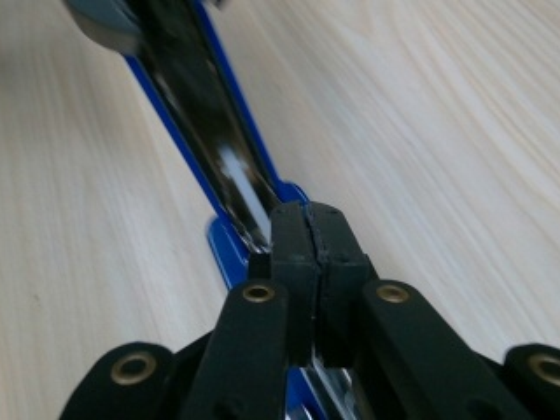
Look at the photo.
(1) Estimate the camera's range to the spot at <539, 272>. A rough figure will do. Tell me briefly.
Solution: 161 mm from the camera.
(2) What's the range from the camera to the spot at <133, 226>? A rough figure will do. Tell me briefly.
Solution: Estimated at 183 mm.
(3) So how far away from us is the spot at <398, 221> in this picture? A rough figure will do. Tell me briefly.
Solution: 173 mm or so.
(4) what depth is the spot at <408, 163> at
A rough figure will do. Tell me briefly.
Solution: Depth: 183 mm.
(5) In this picture, how far from the camera is the spot at <142, 182>? A rough figure will do. Tell me briefly.
Solution: Somewhere near 191 mm.
(6) Estimate depth: the spot at <384, 42>. A rough figure will do. Tell me briefly.
Solution: Maybe 208 mm.
(7) Guess how far the spot at <461, 79> is from the lens. A rough figure will do. Tell me briefly.
Solution: The depth is 197 mm.
